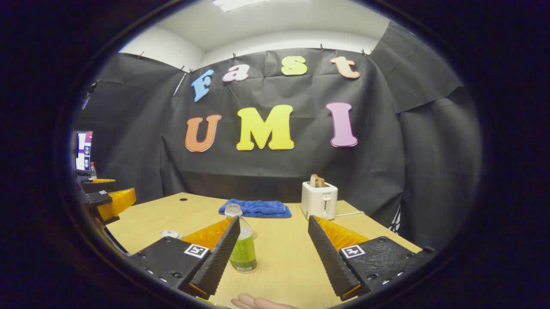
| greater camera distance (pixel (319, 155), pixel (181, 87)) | Pixel (181, 87). |
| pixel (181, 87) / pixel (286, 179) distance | 1.531 m. |
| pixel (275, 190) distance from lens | 0.769 m. |
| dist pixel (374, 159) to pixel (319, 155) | 0.337 m. |
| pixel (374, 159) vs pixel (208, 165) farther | Pixel (208, 165). |
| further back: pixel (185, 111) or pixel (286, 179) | Pixel (185, 111). |
